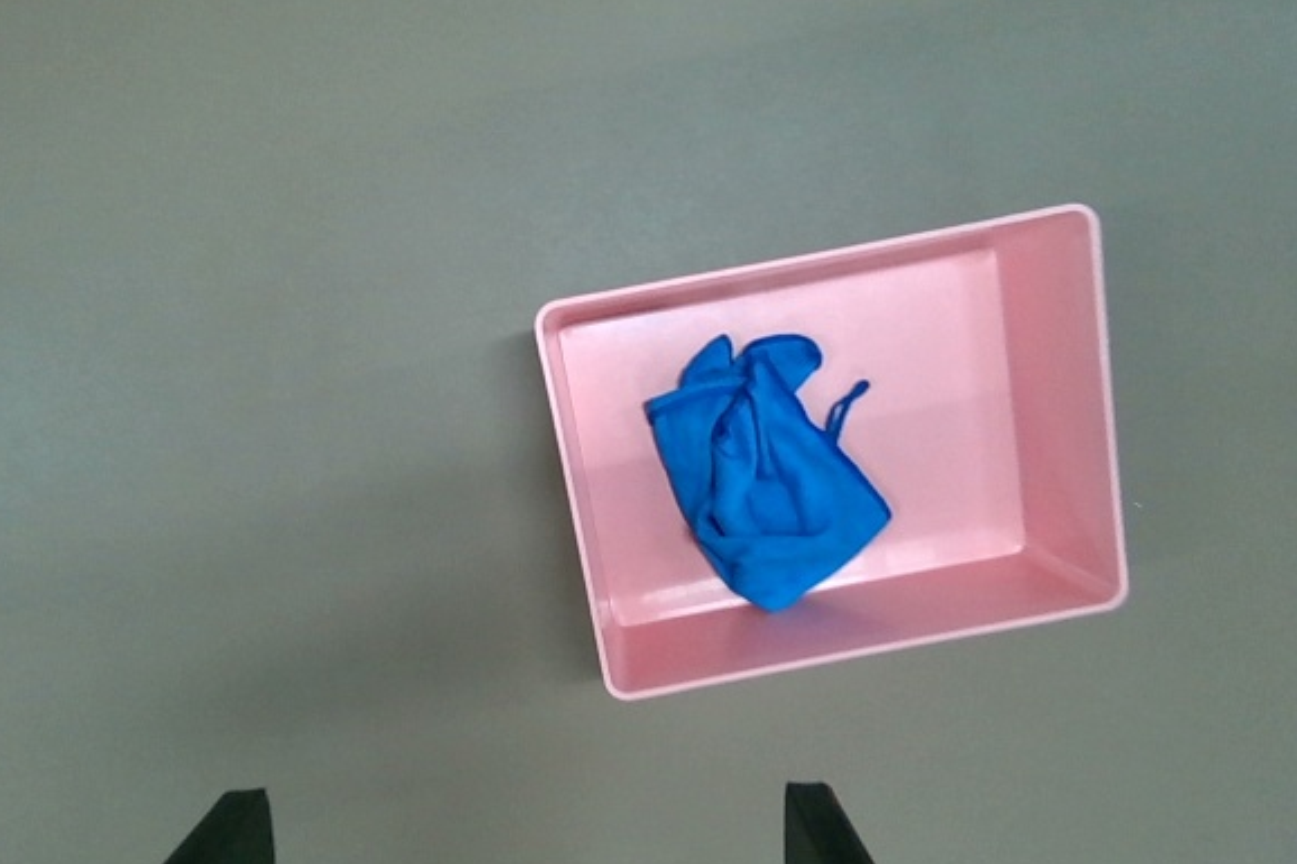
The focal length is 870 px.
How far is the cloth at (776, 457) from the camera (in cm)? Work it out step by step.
Real size ≈ 17.4 cm
Endpoints: (698, 354), (851, 555)
Size in pixels = √((851 − 698)² + (555 − 354)²) = 253 px
Depth = focal length × real size / size in pixels = 870 × 17.4 / 253 = 59.8 cm
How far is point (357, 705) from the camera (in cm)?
62.9
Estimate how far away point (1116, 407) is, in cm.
59.7
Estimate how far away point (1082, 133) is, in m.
0.563
